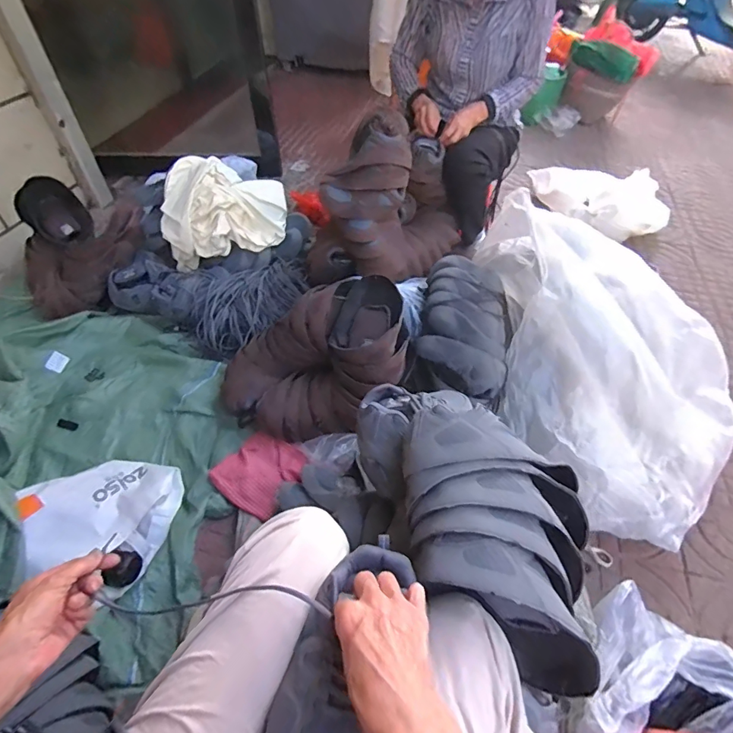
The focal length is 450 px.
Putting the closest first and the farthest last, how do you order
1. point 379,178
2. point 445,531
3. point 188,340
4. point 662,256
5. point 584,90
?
point 445,531 < point 379,178 < point 188,340 < point 662,256 < point 584,90

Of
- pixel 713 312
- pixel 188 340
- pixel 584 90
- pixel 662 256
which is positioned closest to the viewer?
pixel 188 340

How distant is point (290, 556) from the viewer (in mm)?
469

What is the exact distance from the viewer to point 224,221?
1190mm

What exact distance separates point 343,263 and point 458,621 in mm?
900

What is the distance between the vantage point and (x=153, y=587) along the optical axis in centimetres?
82.1

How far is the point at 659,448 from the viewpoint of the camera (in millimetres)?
891

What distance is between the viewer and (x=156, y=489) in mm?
865

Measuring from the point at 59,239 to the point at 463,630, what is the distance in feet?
4.366

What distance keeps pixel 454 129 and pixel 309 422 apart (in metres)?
0.835

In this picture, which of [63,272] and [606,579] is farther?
[63,272]

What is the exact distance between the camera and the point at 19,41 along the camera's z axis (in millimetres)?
1246

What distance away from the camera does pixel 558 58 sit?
2207 mm

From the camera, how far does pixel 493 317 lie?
947mm

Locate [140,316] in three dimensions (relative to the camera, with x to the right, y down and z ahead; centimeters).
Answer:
(-60.9, -13.5, 121.4)

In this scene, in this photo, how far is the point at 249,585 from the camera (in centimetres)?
45.3

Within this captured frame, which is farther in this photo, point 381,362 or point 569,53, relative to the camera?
point 569,53

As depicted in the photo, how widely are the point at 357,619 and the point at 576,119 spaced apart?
92.23 inches

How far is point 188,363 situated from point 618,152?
2059mm

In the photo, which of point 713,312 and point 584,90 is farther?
point 584,90

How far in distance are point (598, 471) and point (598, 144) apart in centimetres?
185.2

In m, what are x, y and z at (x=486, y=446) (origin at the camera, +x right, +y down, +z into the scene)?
(0.136, 0.091, 0.508)

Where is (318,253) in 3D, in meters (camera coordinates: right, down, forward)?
(-0.129, -0.304, 1.210)
